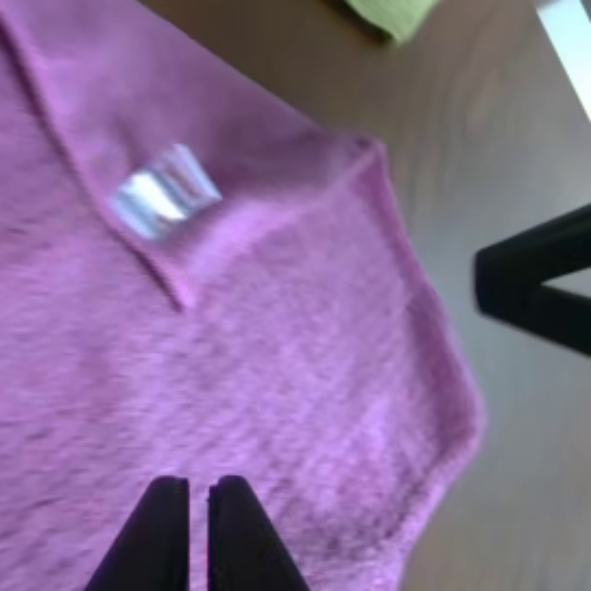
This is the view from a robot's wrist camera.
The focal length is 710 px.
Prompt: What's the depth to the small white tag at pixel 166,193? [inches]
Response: It's roughly 9.6 inches from the lens.

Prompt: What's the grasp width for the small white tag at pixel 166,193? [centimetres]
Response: 2.2 centimetres, roughly.

